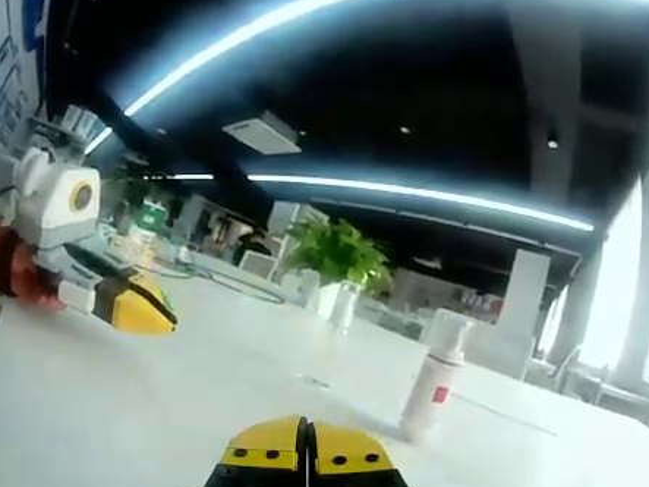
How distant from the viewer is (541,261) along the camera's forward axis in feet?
13.08

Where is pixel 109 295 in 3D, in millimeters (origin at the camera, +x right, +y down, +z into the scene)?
(-162, 35, 191)

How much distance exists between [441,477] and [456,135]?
3164 millimetres

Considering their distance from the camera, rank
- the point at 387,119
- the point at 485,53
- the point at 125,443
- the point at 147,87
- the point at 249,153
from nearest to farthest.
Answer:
the point at 125,443 < the point at 485,53 < the point at 387,119 < the point at 147,87 < the point at 249,153

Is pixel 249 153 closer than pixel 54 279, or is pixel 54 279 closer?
pixel 54 279

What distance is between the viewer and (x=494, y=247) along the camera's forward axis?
181.35 inches

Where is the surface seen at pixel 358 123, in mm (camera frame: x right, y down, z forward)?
(375, -1328, 3264)

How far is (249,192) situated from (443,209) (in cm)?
320.3

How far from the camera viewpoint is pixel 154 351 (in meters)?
0.25

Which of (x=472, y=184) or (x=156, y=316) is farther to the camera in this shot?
(x=472, y=184)

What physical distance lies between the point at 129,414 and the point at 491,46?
2.48m

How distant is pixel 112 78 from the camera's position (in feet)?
10.69

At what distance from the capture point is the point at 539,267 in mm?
3973

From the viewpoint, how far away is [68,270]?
0.606ft

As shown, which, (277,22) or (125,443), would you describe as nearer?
(125,443)

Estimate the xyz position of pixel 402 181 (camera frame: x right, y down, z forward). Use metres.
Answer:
(1.046, -0.851, 4.069)

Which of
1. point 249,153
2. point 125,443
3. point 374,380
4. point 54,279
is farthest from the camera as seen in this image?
point 249,153

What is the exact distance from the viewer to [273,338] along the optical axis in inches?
18.95

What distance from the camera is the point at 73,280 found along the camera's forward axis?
0.596 feet

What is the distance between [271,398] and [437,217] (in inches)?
184.35

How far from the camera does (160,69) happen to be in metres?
3.02

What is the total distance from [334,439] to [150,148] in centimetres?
608.2

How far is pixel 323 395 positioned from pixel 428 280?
4995 millimetres
